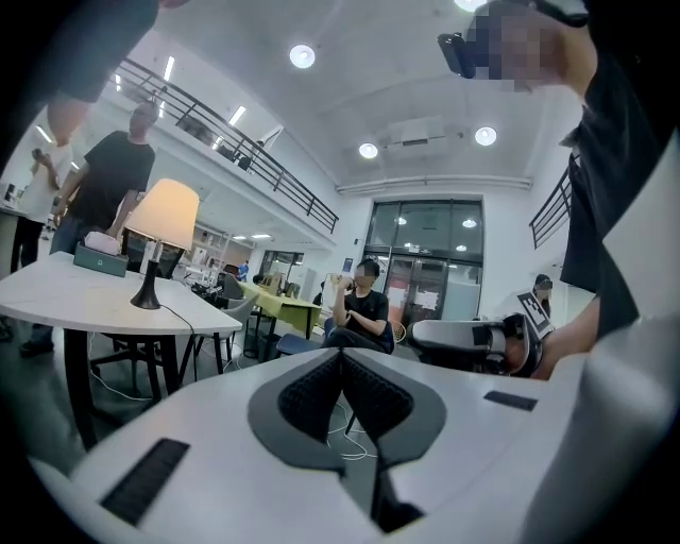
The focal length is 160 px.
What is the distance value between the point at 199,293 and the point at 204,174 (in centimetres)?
223.5

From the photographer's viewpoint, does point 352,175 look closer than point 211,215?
No

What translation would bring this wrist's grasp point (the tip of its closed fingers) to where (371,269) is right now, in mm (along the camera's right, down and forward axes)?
(257, -74, 1181)

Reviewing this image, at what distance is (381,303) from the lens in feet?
4.083

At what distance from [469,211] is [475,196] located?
1.666 ft

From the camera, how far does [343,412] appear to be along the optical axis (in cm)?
105.4

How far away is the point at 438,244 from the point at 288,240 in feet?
15.528

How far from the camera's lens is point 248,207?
341.9cm

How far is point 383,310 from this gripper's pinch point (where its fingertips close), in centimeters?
117.8

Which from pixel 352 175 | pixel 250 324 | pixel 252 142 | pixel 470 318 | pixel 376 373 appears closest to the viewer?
pixel 376 373

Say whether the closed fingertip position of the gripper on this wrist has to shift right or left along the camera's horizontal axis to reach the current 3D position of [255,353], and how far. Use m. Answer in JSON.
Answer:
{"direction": "left", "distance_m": 0.926}

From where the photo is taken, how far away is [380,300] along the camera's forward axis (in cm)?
125.9

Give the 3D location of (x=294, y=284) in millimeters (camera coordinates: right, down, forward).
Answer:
(-559, 158, 2005)

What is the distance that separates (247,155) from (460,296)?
20.202ft

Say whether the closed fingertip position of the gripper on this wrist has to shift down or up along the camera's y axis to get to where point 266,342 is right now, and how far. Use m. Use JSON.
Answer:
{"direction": "down", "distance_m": 0.643}

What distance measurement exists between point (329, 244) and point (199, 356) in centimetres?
471.2

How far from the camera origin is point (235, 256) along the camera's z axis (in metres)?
5.157

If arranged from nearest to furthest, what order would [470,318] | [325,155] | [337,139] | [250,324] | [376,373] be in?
[376,373], [250,324], [470,318], [337,139], [325,155]

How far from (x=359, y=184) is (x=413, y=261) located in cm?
310.6

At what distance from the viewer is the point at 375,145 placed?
12.279ft

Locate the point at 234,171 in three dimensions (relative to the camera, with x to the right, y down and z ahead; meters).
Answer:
(-2.060, -1.985, 2.547)

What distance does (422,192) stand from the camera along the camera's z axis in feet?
14.035

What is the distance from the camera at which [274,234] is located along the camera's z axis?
4.990 meters

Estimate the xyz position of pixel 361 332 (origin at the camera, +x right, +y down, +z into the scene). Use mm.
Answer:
(170, 446, 1142)

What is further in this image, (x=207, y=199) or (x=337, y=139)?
(x=337, y=139)

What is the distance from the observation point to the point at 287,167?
3799mm
